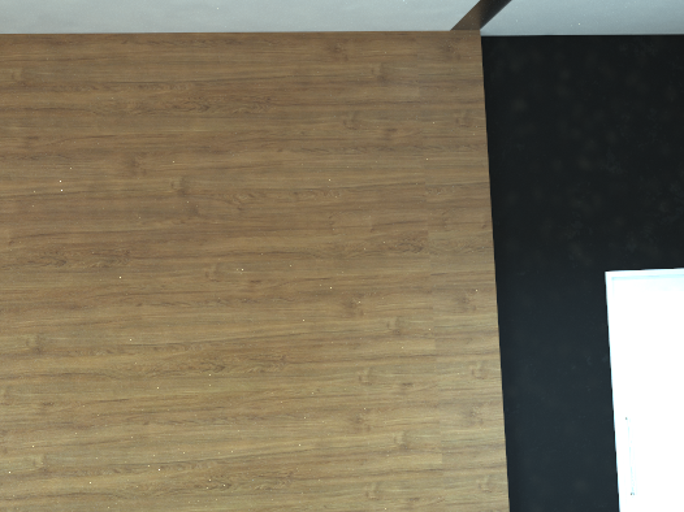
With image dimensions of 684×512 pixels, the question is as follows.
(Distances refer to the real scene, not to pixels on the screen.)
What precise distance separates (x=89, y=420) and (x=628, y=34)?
4.32m

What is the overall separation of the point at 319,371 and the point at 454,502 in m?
1.18

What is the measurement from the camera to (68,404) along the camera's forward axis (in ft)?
21.9

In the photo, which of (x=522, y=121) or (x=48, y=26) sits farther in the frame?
(x=522, y=121)

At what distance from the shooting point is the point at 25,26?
268 inches

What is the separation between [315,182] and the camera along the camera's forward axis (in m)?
7.22

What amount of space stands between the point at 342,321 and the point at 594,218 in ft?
6.05

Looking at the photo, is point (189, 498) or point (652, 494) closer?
point (189, 498)

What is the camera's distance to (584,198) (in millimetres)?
7742

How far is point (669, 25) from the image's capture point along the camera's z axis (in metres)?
7.85

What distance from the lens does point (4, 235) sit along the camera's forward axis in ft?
22.0

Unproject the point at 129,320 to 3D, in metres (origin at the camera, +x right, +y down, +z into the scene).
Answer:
(-1.27, 0.38, 6.83)

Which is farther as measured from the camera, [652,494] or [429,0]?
[652,494]

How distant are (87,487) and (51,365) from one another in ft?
2.49

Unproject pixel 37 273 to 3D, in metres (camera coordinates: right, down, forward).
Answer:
(-1.81, 0.10, 6.73)

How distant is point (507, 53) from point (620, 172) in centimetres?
107

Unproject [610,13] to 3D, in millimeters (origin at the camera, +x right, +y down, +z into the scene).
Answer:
(1636, -1473, 7512)

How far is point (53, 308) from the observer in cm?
673

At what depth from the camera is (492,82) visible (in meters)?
7.70

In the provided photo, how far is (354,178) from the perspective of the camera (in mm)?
7281

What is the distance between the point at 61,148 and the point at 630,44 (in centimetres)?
377
